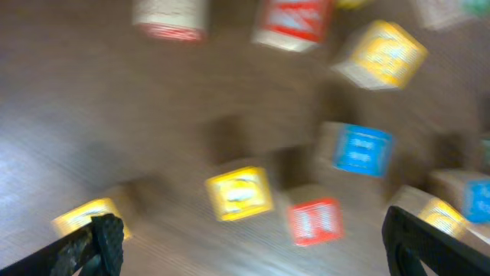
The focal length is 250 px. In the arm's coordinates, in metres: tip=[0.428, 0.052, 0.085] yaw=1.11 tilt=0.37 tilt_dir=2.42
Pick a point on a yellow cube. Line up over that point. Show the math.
Yellow cube: pixel (239, 191)
Where the gripper would land: (232, 178)
Offset right in the picture ≈ 0.004 m
Offset up in the picture ≈ -0.009 m
Picture right, in the arm's axes = (cos(yaw), sin(yaw)) = (cos(1.11), sin(1.11)) = (0.445, 0.896)
Picture up, in the arm's axes = (-sin(yaw), cos(yaw)) = (-0.896, 0.445)
Move = offset right × picture right + offset up × picture up = 0.004 × (0.445, 0.896) + (-0.009) × (-0.896, 0.445) = (0.010, 0.000) m
Target = tip + move = (0.428, 0.052) + (0.010, 0.000) = (0.438, 0.052) m
Length of the move = √(0.010² + 0.000²) = 0.010 m
Lined up already (within 0.02 m)? 0.010 < 0.02, so yes
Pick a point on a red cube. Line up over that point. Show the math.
Red cube: pixel (314, 221)
Where the gripper would land: (232, 178)
Offset right in the picture ≈ 0.055 m
Offset up in the picture ≈ -0.031 m
Picture right, in the arm's axes = (cos(yaw), sin(yaw)) = (cos(1.11), sin(1.11)) = (0.445, 0.896)
Picture up, in the arm's axes = (-sin(yaw), cos(yaw)) = (-0.896, 0.445)
Move = offset right × picture right + offset up × picture up = 0.055 × (0.445, 0.896) + (-0.031) × (-0.896, 0.445) = (0.052, 0.035) m
Target = tip + move = (0.428, 0.052) + (0.052, 0.035) = (0.480, 0.087) m
Length of the move = √(0.052² + 0.035²) = 0.063 m
Lined up already (within 0.02 m)? 0.063 ≥ 0.02, so no
